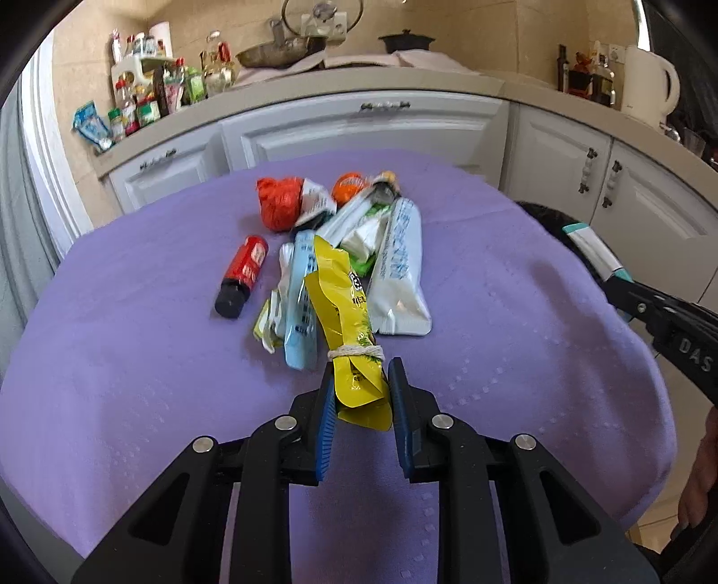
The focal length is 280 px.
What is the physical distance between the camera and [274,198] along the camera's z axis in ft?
0.735

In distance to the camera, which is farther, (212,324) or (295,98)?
(295,98)

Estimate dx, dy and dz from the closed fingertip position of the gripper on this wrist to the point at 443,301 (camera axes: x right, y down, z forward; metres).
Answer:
(0.051, -0.035, 0.038)

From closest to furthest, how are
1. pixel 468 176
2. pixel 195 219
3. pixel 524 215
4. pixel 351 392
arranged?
pixel 351 392 → pixel 524 215 → pixel 195 219 → pixel 468 176

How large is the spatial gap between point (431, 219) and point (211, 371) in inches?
8.52

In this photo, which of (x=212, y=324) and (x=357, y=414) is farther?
(x=212, y=324)

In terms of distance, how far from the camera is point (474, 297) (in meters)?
0.169

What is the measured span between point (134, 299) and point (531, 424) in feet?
1.047

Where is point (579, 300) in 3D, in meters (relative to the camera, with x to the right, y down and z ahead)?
(0.159, -0.001, 0.156)

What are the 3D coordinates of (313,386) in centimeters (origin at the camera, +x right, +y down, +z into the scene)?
(-2.5, 4.3, 13.4)

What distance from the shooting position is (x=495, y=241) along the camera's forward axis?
0.210 m

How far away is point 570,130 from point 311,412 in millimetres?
762

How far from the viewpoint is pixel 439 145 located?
24.53 inches

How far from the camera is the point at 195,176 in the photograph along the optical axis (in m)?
0.561

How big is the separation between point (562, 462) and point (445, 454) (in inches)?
3.33

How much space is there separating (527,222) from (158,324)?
344 millimetres

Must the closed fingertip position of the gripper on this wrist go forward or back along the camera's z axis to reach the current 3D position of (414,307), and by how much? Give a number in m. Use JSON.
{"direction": "forward", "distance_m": 0.022}

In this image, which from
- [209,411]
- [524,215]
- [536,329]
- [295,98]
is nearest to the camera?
[209,411]

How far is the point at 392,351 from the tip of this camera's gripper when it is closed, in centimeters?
2.3

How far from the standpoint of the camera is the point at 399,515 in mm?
87

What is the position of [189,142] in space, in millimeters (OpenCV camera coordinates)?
(-427, -393, 493)

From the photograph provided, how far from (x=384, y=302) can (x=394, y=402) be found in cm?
7.5

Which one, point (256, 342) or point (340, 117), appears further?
point (340, 117)

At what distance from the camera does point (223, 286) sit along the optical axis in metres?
0.174

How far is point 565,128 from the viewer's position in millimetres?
430

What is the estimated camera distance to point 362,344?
117 millimetres

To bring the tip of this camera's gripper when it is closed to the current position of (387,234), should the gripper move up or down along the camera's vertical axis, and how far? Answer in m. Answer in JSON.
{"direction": "up", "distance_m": 0.079}
